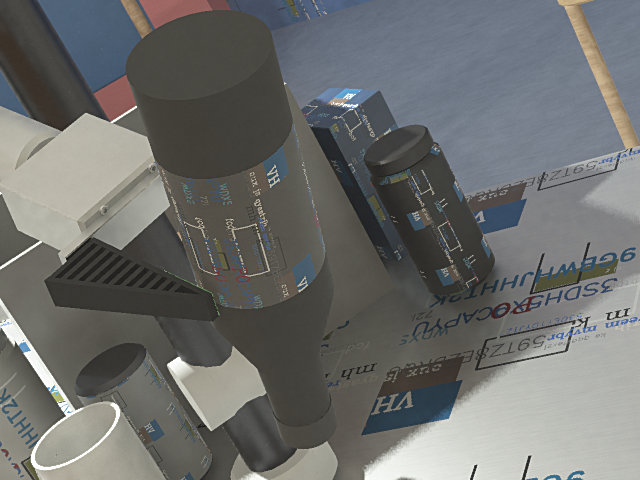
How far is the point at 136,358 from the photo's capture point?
3.745 feet

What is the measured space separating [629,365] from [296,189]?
0.511 meters

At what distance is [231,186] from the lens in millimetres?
577

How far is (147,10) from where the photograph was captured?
14.767ft

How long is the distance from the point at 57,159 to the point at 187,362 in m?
0.364

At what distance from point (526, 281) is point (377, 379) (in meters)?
0.152

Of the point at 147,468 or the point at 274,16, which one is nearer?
the point at 147,468

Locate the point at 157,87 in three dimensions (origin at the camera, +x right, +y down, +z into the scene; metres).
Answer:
(-0.063, -0.059, 0.557)

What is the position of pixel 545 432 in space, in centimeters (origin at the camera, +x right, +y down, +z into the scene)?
(16.0, 13.7, 101.8)

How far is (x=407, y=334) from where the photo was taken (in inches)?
48.36

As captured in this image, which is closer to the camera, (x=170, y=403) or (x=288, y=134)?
(x=288, y=134)

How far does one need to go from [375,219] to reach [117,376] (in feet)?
1.054

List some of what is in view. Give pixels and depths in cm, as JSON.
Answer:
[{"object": "bottle", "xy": [242, 201], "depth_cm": 58.3}]

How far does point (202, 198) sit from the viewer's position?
0.582 m

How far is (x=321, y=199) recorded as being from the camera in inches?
49.75

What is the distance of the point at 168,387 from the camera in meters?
1.168

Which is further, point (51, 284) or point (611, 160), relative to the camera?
point (611, 160)

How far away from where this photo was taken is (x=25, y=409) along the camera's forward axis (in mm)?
1246
